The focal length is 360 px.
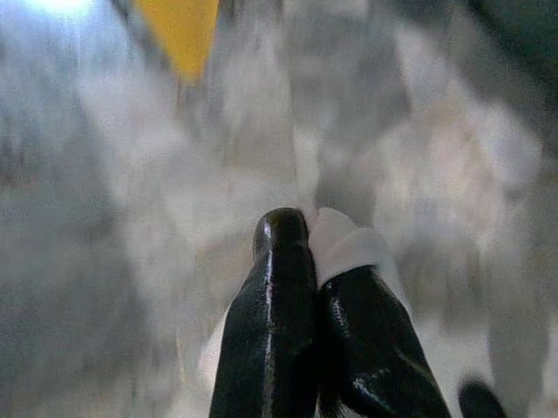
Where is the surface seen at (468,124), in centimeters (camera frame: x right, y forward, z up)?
(45.9, 85.4, 20.7)

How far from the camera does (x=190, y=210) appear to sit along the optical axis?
0.799m

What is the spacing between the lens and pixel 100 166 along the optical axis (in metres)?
0.858

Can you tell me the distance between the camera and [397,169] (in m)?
0.824

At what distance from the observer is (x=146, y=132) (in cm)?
88.1

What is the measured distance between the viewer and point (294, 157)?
2.746ft

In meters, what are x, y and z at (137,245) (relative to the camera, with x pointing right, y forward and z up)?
(-0.319, 0.777, -0.080)

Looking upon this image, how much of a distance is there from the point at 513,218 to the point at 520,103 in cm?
30.3

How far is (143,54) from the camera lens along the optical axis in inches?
38.18

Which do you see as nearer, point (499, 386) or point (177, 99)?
point (499, 386)

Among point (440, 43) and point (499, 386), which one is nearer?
point (499, 386)

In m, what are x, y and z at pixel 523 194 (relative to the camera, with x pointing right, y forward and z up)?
(0.561, 0.806, 0.034)

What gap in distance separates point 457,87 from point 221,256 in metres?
0.717

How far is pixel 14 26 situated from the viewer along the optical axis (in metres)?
1.035

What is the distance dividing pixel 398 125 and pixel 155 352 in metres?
0.745

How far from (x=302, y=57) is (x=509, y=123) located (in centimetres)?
54.6

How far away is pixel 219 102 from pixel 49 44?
0.555 meters

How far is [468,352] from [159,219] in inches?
27.30

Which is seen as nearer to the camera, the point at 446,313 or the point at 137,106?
the point at 446,313

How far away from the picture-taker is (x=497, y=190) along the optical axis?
808mm

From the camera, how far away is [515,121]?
85.3 centimetres
